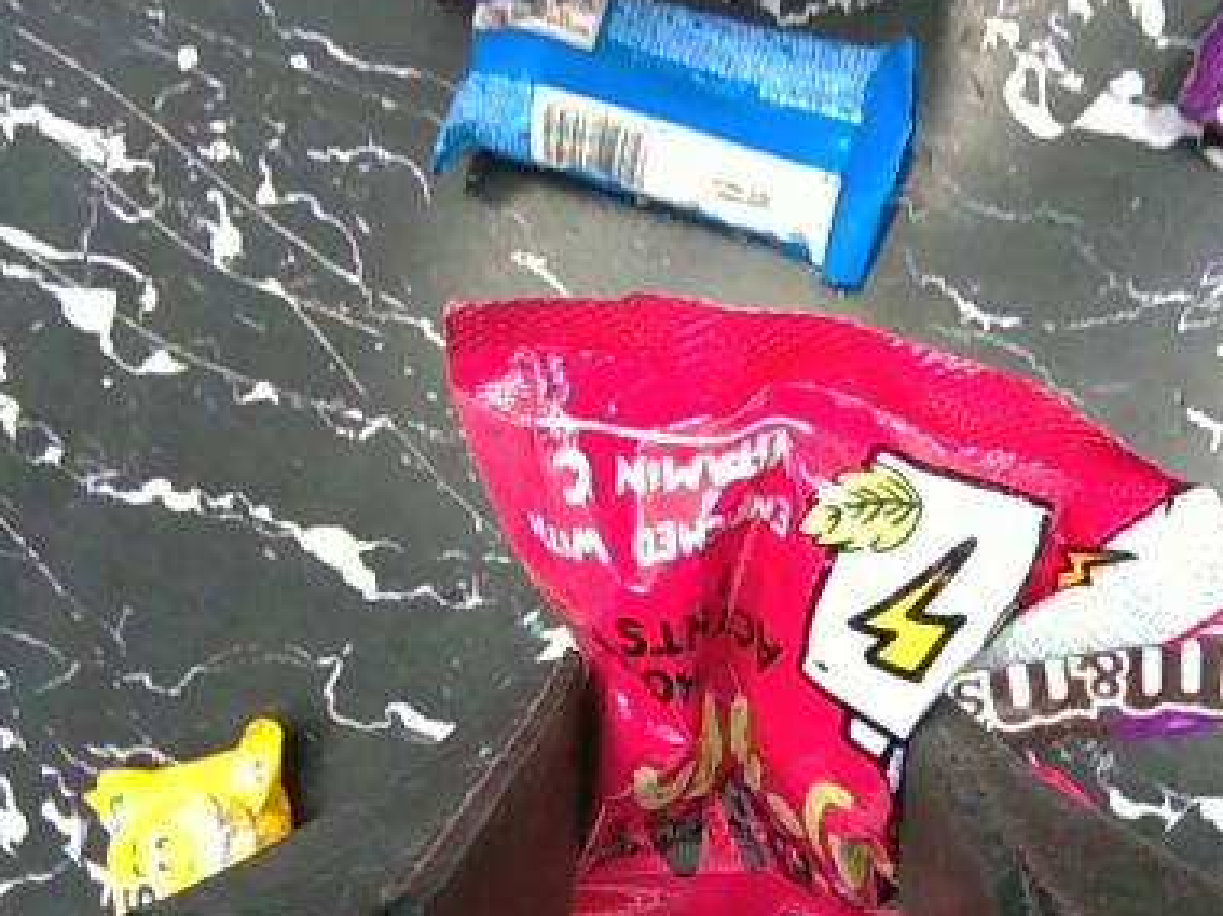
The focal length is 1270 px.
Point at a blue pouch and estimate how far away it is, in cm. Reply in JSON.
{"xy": [768, 131], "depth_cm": 32.6}
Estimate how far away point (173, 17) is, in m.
0.373
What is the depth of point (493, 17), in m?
0.329
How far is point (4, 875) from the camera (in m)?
0.385
